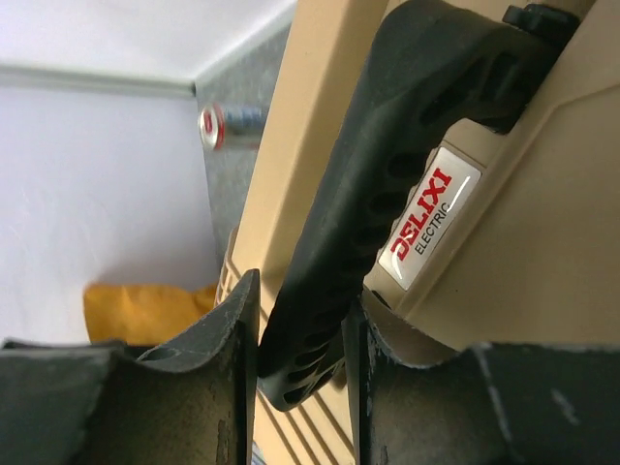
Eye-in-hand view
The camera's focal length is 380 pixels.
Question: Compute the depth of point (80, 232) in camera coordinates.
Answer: 0.697 m

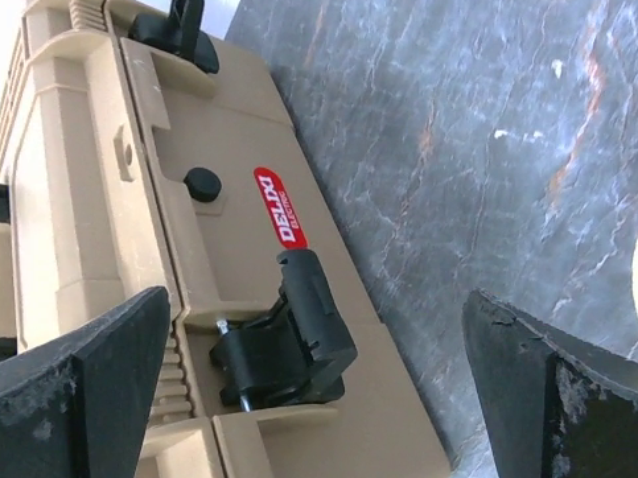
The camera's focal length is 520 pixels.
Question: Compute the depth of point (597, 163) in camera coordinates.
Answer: 0.270 m

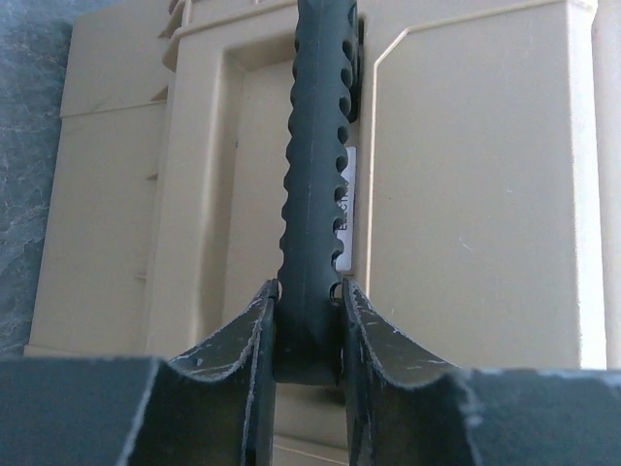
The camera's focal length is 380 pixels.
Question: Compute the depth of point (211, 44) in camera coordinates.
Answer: 0.200 m

